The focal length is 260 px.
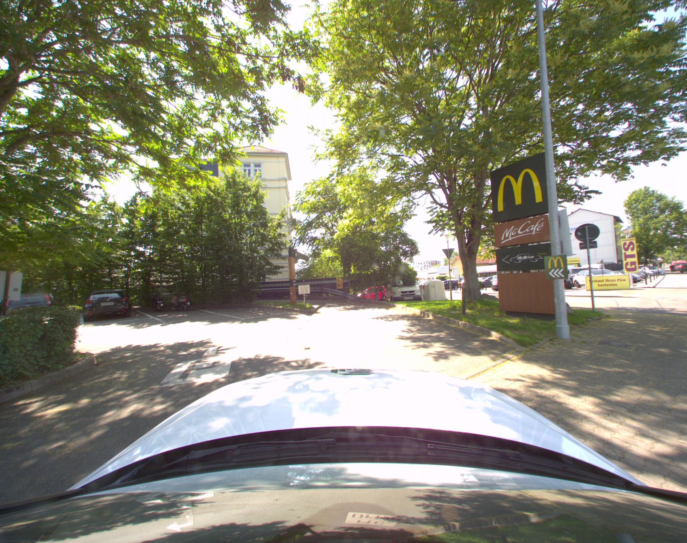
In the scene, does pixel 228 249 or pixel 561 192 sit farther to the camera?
pixel 228 249

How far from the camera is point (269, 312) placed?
44.1 ft

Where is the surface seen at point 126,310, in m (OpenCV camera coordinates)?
(-11.36, 2.06, 13.15)

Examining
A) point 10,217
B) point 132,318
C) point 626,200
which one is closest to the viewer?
point 10,217

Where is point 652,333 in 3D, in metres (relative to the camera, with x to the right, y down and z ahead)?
(6.73, 1.38, 5.69)

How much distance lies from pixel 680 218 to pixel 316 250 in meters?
67.3

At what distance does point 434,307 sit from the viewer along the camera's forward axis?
33.1ft

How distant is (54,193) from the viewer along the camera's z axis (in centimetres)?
371

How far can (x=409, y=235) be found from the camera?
18.4 meters

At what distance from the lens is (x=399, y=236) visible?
17401 mm

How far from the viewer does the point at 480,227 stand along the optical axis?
30.5ft

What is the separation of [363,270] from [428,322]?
27.1ft

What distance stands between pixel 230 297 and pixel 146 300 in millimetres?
5484

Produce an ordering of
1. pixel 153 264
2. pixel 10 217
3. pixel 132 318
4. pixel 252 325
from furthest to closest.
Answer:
pixel 153 264 → pixel 132 318 → pixel 252 325 → pixel 10 217

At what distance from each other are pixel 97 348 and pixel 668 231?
3059 inches

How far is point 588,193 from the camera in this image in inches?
308

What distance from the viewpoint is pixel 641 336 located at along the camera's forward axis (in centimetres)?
549

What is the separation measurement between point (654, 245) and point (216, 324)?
7266 cm

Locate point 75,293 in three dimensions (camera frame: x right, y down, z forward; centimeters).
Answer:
(-1786, 154, 1679)

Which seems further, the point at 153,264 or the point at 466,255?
the point at 153,264

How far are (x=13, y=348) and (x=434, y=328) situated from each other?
8.06 metres

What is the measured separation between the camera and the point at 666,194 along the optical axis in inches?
2029

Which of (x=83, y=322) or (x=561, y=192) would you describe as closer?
(x=83, y=322)
